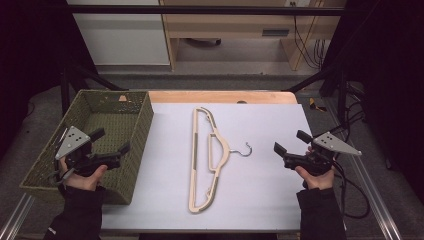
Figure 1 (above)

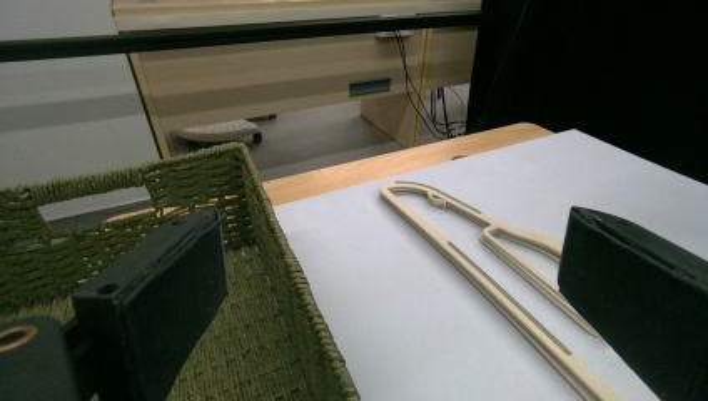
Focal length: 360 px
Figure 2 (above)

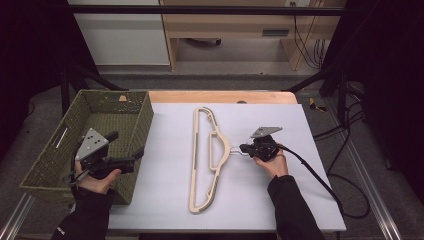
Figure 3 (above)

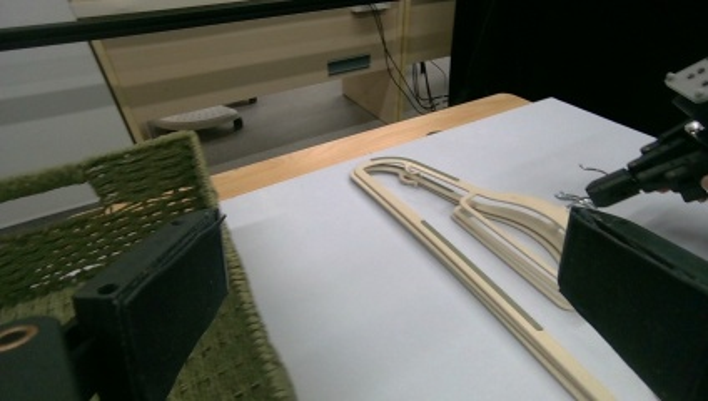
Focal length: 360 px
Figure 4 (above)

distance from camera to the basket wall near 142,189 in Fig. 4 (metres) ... 0.330
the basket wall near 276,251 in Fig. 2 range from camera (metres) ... 0.249
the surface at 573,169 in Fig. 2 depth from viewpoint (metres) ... 0.558
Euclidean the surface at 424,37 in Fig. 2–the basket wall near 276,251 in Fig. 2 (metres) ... 1.594
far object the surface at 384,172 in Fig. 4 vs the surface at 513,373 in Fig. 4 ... surface at 384,172 in Fig. 4
